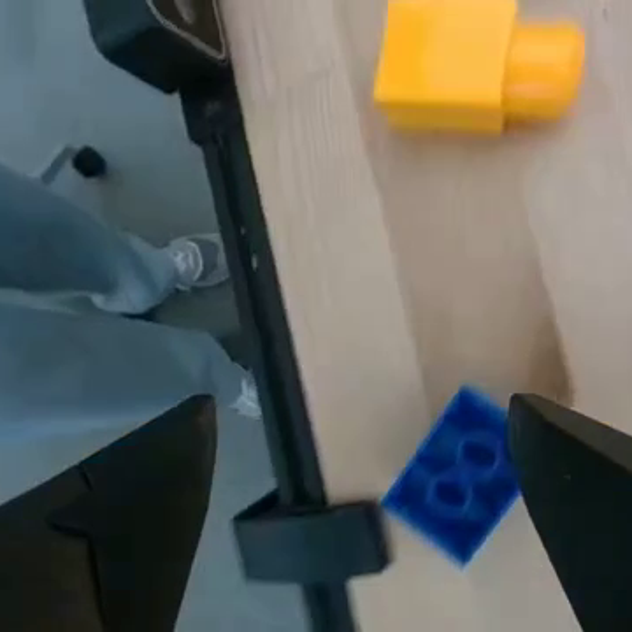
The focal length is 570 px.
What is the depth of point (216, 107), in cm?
22.4
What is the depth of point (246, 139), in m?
0.223
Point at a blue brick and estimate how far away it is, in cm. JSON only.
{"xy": [455, 474], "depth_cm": 17.4}
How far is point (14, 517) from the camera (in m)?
0.060
